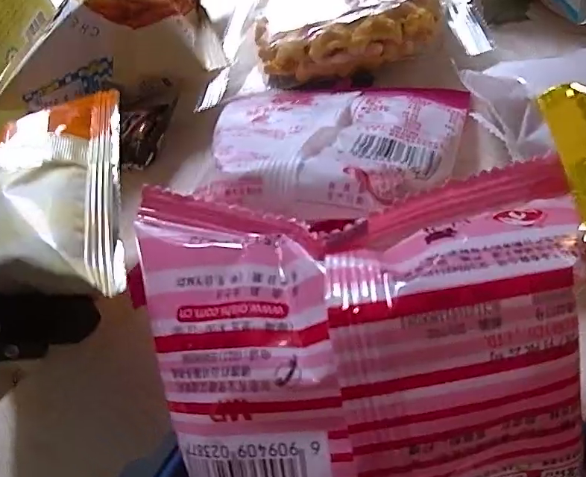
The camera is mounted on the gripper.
Query: Estimate the true distance between the point at (487, 19) and the pink striped snack bag near (383, 389). In inches, please. Roughly is fine. Digits only.
Result: 8
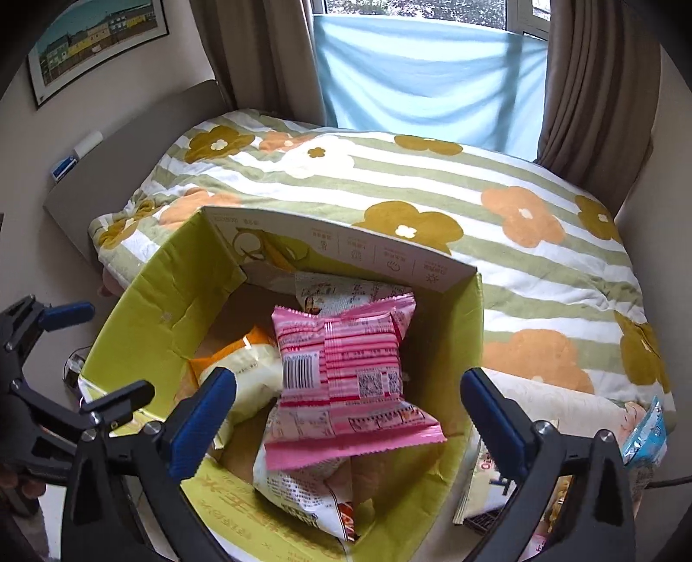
Query: Estimate the true distance between the pink striped packet near (346, 381) and the green striped flowered quilt near (476, 208). In inches, please. Roughly is fine. Digits only.
Result: 27
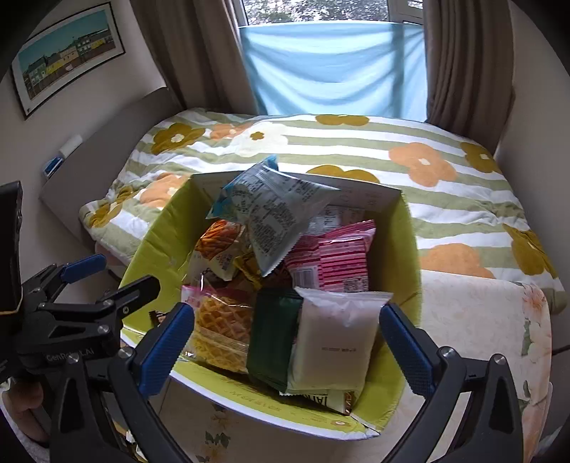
Query: Estimate the true distance between the blue-white bag near (274, 214) and the white pack near (338, 335). In inches, please. Roughly is fine. Digits only.
Result: 5
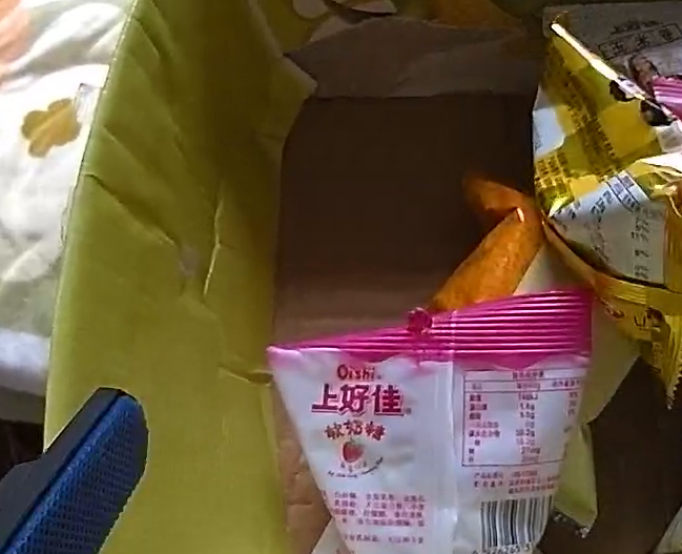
Query: Estimate the true distance between the point at (437, 414) and the point at (124, 101). In inches, please. Roughly is fine. Digits only.
Result: 5
